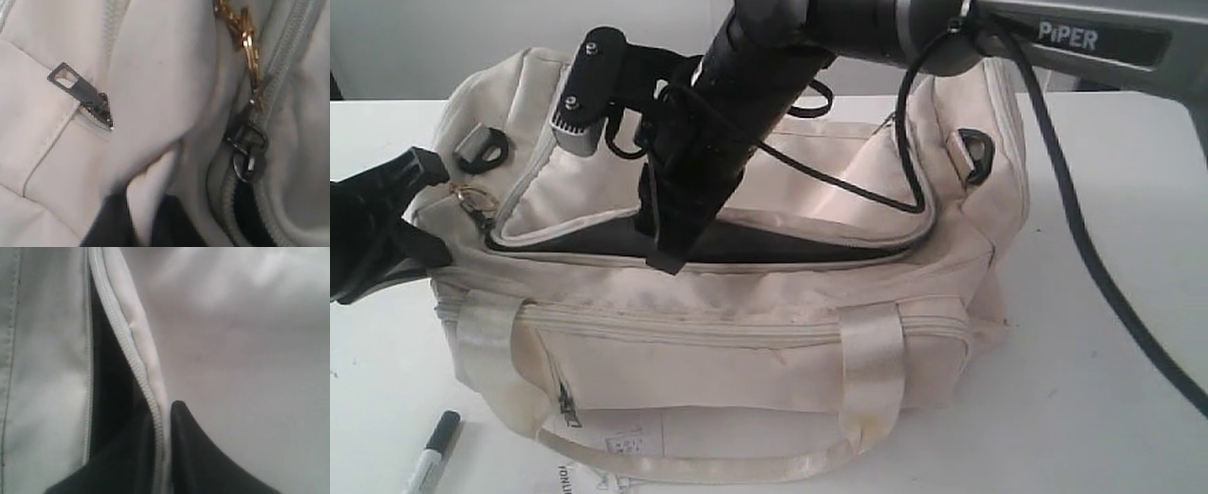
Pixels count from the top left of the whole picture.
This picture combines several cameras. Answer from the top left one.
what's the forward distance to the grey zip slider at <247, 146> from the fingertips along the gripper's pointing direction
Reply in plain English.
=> About 0.030 metres along the axis.
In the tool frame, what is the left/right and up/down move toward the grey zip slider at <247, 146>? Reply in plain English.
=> 0.032 metres to the right and 0.008 metres up, roughly.
